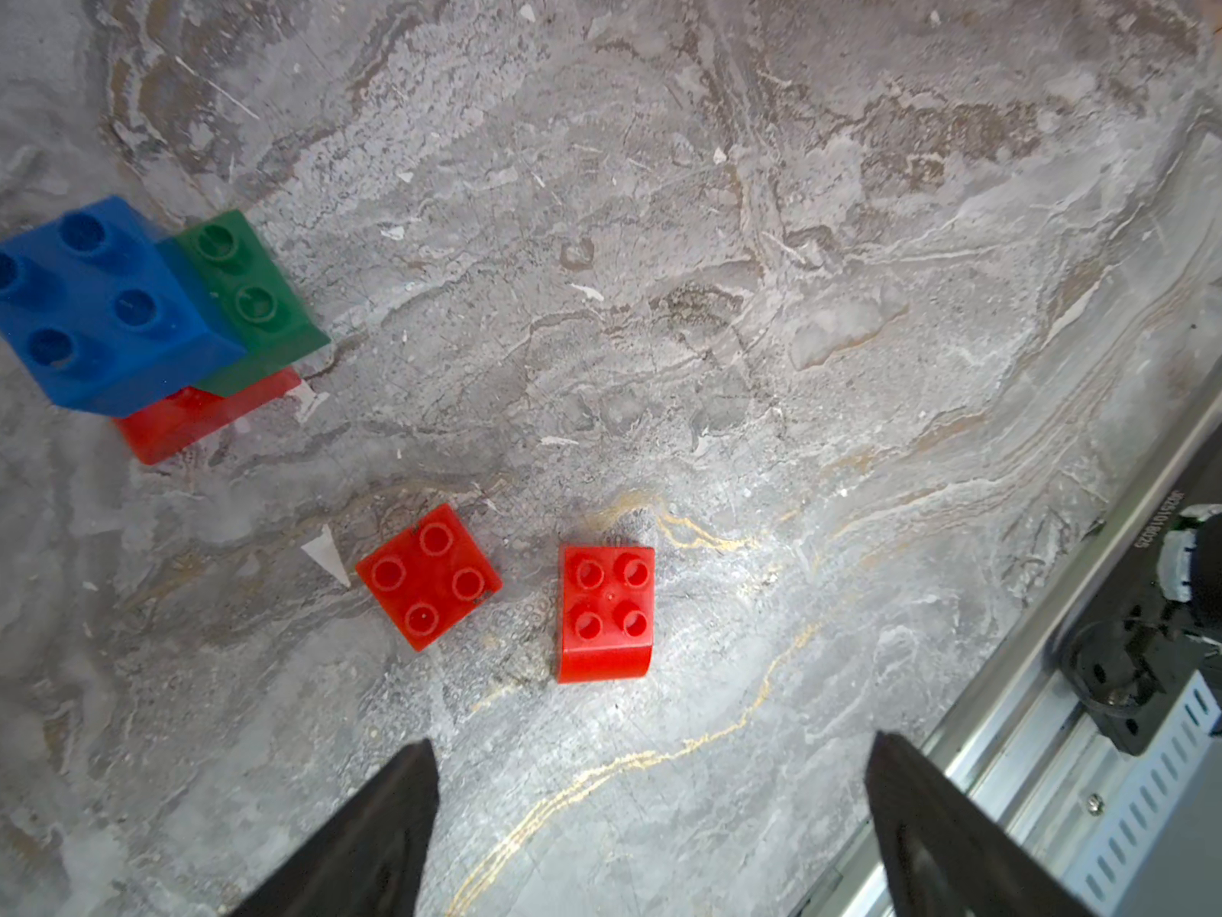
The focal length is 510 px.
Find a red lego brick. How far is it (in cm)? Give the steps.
Pixel: (430, 578)
Edges: (400, 534), (460, 619)
Apparent size = √((460 − 400)² + (619 − 534)²) = 104 px
Actual size ≈ 3.1 cm
Distance from the camera = focal length × actual size ÷ apparent size = 510 × 3.1 ÷ 104 = 15.2 cm
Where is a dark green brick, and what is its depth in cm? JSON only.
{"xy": [262, 307], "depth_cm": 13.3}
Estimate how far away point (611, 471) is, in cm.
19.6
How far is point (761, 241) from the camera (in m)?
0.218
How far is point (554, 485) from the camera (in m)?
0.190
